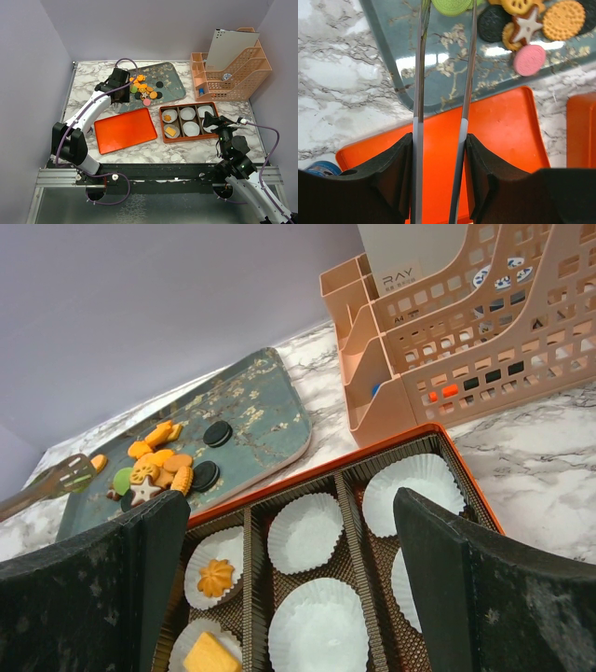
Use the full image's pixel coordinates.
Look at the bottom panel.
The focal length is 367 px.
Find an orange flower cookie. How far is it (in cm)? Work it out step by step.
Pixel: (216, 577)
Endpoints: (213, 597), (218, 560)
Apparent span = sqrt((218 - 213)^2 + (597 - 560)^2) = 37 px
Physical span: about 3.8 cm
Distance = focal length * physical span / apparent span = 367 * 3.8 / 37 = 37.7 cm
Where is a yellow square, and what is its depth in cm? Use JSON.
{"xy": [211, 654], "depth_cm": 33.3}
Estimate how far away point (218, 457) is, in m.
0.538
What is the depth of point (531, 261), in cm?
35.7
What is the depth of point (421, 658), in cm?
26.4
